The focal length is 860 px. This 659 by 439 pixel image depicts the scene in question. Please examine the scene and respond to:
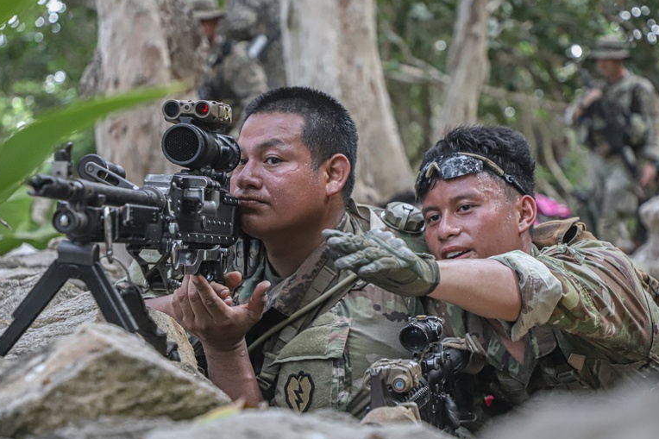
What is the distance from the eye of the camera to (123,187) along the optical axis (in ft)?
6.52

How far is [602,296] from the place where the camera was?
91.4 inches

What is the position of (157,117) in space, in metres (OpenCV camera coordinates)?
(-1.01, -0.59, 5.08)

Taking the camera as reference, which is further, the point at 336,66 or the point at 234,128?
the point at 234,128

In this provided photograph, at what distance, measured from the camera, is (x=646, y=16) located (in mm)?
13537

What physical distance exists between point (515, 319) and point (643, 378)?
74cm

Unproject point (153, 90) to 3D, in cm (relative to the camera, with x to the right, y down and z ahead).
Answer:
(-25, -18, 124)

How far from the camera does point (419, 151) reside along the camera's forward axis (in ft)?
55.8

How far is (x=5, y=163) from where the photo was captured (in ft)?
4.72

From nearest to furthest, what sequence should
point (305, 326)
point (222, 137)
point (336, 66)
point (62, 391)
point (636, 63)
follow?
point (62, 391), point (222, 137), point (305, 326), point (336, 66), point (636, 63)

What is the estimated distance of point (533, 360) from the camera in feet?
8.52

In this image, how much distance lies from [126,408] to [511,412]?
5.24 feet

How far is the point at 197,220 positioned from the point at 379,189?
12.2 feet

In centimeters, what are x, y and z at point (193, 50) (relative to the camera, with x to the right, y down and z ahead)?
(-84, -105, 541)

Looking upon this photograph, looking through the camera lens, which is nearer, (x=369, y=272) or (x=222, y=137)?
(x=369, y=272)

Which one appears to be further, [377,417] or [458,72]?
[458,72]

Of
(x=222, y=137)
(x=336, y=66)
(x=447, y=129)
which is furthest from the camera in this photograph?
(x=336, y=66)

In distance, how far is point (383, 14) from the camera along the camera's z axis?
14180mm

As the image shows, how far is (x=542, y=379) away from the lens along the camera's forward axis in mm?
2681

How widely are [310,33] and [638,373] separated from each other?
395 cm

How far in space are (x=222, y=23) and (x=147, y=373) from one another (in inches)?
295

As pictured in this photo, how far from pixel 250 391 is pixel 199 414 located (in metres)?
1.16

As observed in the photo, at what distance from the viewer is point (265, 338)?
2.93 metres
